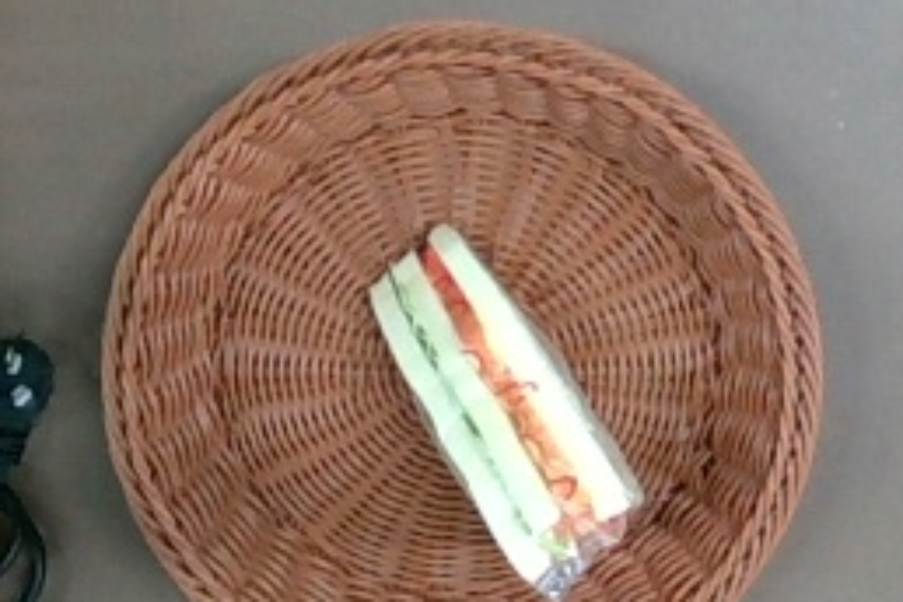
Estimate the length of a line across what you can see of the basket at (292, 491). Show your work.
True size: about 28.8 cm
Edges: (106, 371), (820, 371)
Apparent size = 820 - 106 = 714 px
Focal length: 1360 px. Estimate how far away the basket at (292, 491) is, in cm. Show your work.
Depth = focal length * true size / apparent size = 1360 * 28.8 / 714 = 54.9 cm
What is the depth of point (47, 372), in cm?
59.0
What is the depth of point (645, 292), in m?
0.584
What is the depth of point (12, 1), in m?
0.575
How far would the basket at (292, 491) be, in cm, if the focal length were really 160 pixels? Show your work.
Depth = focal length * true size / apparent size = 160 * 28.8 / 714 = 6.5 cm
